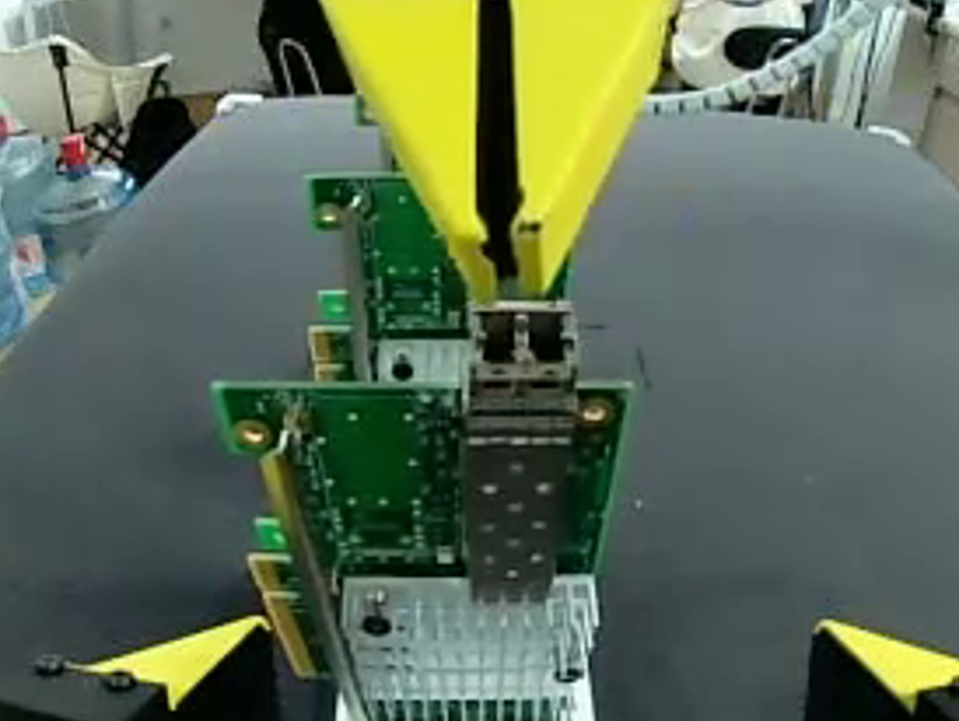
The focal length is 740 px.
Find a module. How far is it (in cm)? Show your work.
Position in the image: (439, 460)
Edges: (225, 435), (610, 491)
Size in the image = √((610 - 225)² + (491 - 435)²) = 389 px
Real size ≈ 6.4 cm
Distance from the camera = focal length · real size / size in the image = 740 · 6.4 / 389 = 12.2 cm
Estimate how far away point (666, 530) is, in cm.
28.0
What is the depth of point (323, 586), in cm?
12.7
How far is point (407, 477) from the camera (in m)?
0.120
